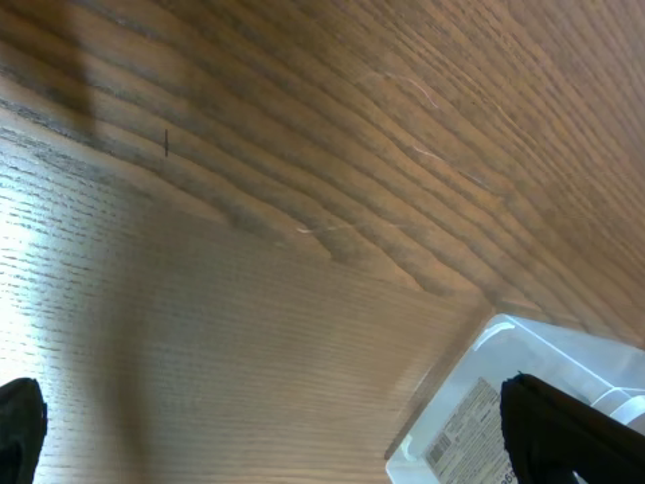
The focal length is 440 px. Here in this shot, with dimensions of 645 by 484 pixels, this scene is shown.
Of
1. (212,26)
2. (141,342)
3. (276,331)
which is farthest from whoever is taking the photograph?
(276,331)

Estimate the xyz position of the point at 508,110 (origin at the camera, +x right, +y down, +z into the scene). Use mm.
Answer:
(99, -70, 241)

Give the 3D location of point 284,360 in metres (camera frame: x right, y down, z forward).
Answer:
(-0.022, 0.068, 0.250)

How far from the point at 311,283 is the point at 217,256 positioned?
5.6cm

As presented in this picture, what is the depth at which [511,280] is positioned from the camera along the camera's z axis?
1.049 ft

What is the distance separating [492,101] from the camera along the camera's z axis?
0.762 feet

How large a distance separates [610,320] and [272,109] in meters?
0.411

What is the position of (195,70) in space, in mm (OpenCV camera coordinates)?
(-47, -63, 156)

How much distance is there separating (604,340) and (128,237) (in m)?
0.453

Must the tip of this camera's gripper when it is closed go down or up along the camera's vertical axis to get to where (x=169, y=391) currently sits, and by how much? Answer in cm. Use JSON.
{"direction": "down", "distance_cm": 4.4}

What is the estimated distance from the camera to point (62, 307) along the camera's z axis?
173 millimetres

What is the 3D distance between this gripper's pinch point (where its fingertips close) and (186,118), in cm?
11.4

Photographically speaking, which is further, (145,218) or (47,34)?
(145,218)

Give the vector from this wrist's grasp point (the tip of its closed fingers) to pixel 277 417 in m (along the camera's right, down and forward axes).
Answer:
(-0.020, 0.076, 0.176)

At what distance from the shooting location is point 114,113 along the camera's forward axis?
5.90 inches

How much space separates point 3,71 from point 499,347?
0.324m

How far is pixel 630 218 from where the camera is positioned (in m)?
0.358

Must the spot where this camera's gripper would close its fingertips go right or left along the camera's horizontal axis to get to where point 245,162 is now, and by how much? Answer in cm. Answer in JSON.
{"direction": "left", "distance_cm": 2.5}

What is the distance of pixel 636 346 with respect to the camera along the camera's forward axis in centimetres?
49.6

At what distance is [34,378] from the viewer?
7.09 inches

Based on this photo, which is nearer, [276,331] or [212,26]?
[212,26]

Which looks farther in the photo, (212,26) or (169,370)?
(169,370)

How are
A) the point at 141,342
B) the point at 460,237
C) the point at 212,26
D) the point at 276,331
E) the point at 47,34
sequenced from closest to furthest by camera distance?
1. the point at 47,34
2. the point at 212,26
3. the point at 141,342
4. the point at 276,331
5. the point at 460,237

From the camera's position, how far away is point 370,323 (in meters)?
0.269

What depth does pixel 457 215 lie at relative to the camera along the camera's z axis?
0.260 metres

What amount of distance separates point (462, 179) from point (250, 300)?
0.441ft

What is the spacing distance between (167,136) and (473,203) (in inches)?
7.02
